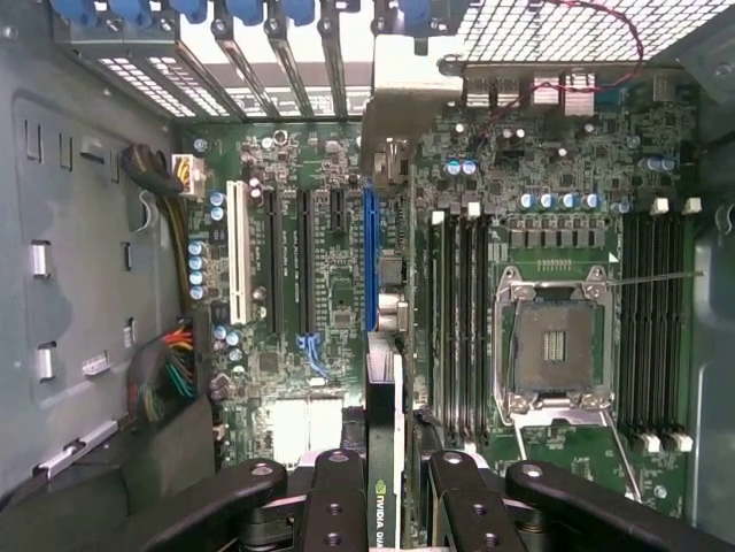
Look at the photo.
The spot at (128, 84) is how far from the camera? 21.1 centimetres
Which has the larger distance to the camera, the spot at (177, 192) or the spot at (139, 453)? The spot at (177, 192)
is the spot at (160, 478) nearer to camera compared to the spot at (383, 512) No
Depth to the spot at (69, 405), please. 18.0 centimetres
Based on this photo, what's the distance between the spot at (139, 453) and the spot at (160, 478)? 2.3 centimetres
